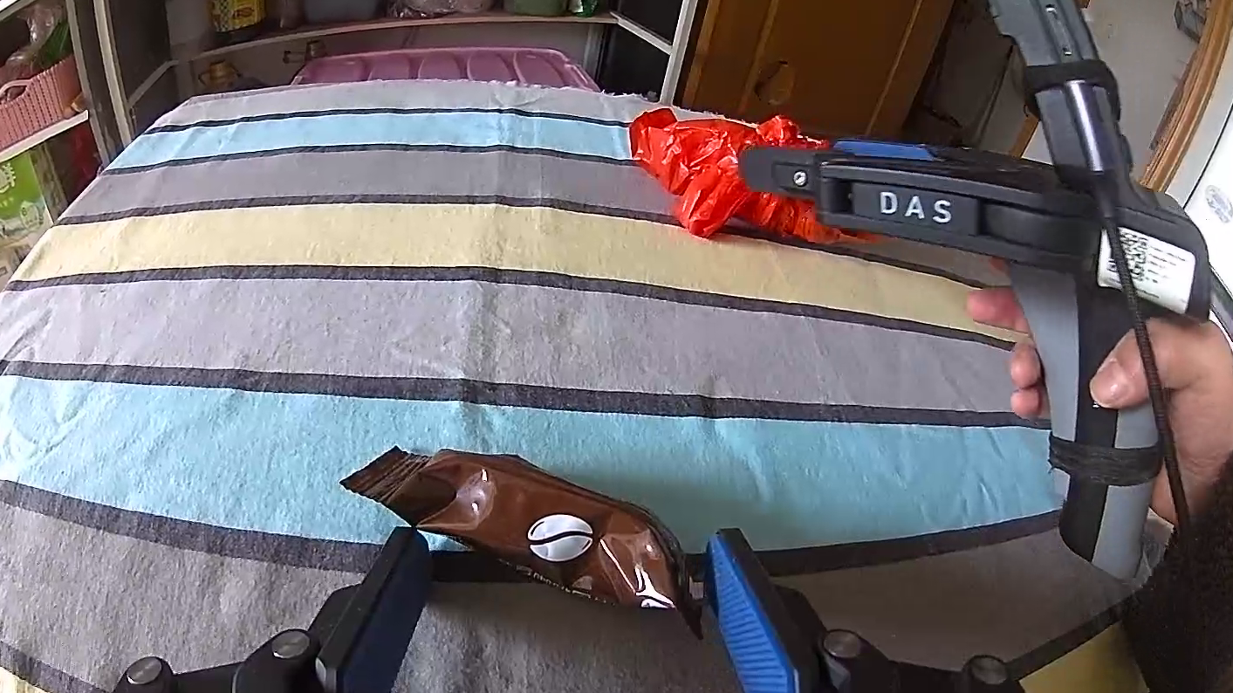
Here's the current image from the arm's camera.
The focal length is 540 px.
Does the bag at <701, 172> have to move farther from or closer to the camera to get to the brown coffee-snack wrapper?
Closer.
Check this for me: is the brown coffee-snack wrapper wider than 5 cm? (Y/N)
N.
Answer down or up: on screen, which way is the brown coffee-snack wrapper from the bag at <701, 172>?
Down.
